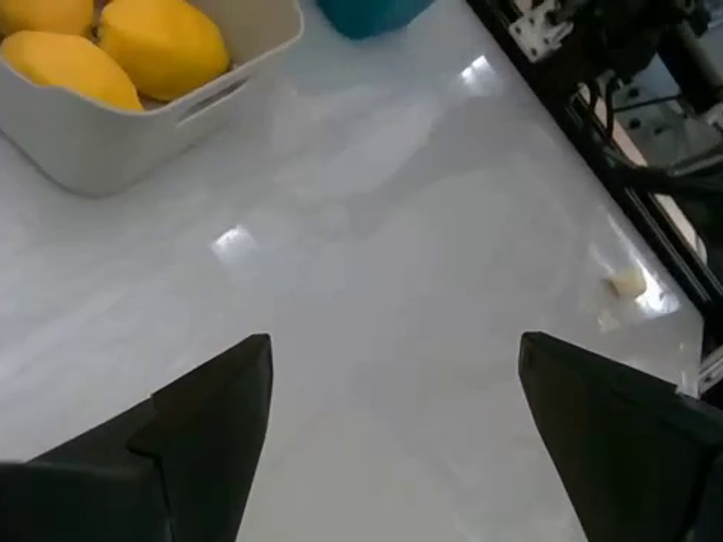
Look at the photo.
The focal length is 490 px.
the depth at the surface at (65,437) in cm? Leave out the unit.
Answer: 20.0
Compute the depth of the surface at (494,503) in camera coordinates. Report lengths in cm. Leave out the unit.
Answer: 32.4
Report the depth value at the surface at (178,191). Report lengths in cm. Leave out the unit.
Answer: 27.1
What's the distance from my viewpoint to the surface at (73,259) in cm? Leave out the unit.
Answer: 22.6
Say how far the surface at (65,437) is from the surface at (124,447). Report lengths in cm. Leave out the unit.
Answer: 17.9
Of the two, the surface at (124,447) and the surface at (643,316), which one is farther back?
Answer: surface at (643,316)
